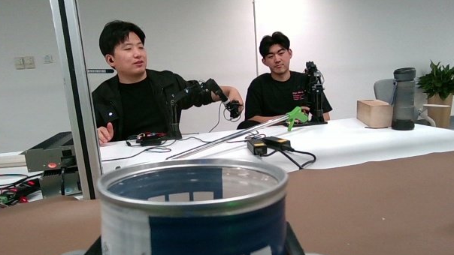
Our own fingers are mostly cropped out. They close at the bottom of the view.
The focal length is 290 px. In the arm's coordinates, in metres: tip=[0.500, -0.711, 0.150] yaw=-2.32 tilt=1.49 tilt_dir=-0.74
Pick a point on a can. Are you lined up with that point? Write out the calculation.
Can: pixel (193, 229)
Where the gripper would land, going straight down: (201, 244)
Offset right in the image ≈ 0.004 m
Offset up in the image ≈ -0.062 m (as if seen from straight overhead; perspective puts the point's pixel above the landing spot)
Image right, in the arm's axes = (cos(yaw), sin(yaw)) = (cos(-2.32), sin(-2.32)) = (-0.681, -0.732)
Image up, in the arm's axes = (-sin(yaw), cos(yaw)) = (0.732, -0.681)
Move = offset right × image right + offset up × image up = 0.004 × (-0.681, -0.732) + (-0.062) × (0.732, -0.681) = (-0.048, 0.039) m
Goal = tip + move = (0.500, -0.711) + (-0.048, 0.039) = (0.452, -0.672) m
Length of the move = √((-0.048)² + 0.039²) = 0.062 m
Lined up (within 0.02 m)? 0.062 ≥ 0.02, so no
